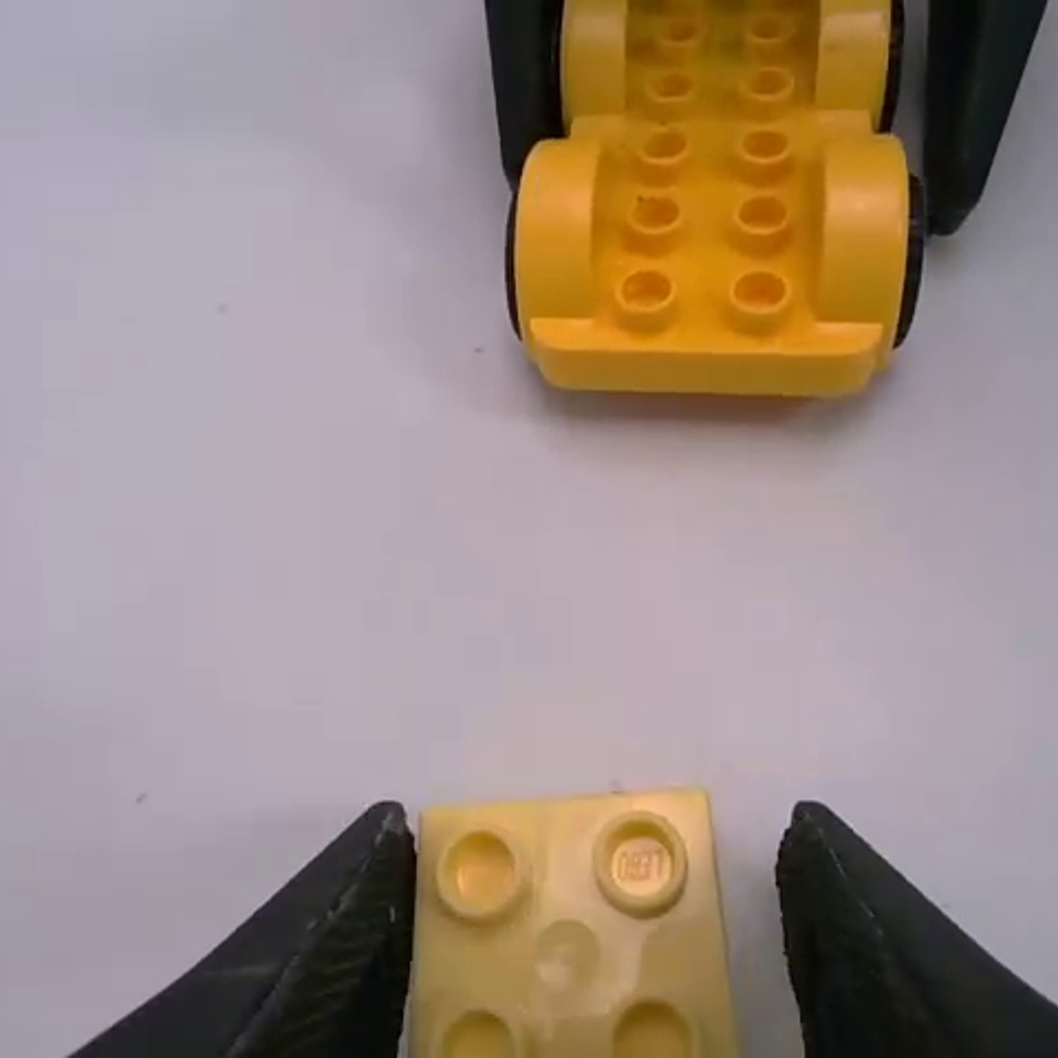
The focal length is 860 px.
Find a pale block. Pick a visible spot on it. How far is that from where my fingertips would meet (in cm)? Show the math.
Where the fingertips would meet: at (594, 849), depth ≈ 9.5 cm
Pale block: at (567, 959), depth ≈ 8.5 cm
Forward = object depth - fingertip depth = 8.5 - 9.5 = -1.0 cm
Right of the fingertips ≈ -0.3 cm
Down from the fingertips ≈ 0.8 cm
Distance = √(forward² + right² + down²) = √((-1.0)² + (-0.3)² + 0.8²) = 1.3 cm
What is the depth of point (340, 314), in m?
0.162
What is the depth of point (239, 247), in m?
0.174
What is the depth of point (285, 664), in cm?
12.8
